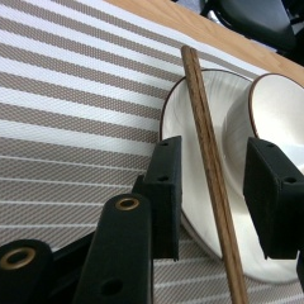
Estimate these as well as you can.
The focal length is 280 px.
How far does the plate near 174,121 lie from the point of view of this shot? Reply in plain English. Looking through the camera, the plate near 174,121 is about 21.3 cm away.
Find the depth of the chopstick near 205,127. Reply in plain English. The distance between the lens and the chopstick near 205,127 is 19.1 cm.
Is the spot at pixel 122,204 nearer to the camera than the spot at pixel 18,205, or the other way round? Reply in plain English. From the camera's viewpoint, the closer of the spot at pixel 18,205 and the spot at pixel 122,204 is the spot at pixel 122,204.
